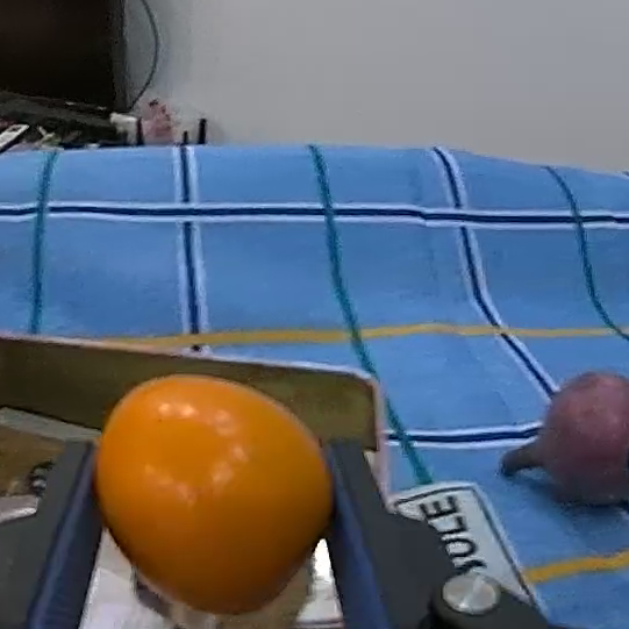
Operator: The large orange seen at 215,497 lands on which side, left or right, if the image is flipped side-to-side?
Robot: right
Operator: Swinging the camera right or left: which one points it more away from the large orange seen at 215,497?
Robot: right
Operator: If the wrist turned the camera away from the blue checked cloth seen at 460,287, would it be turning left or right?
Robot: left
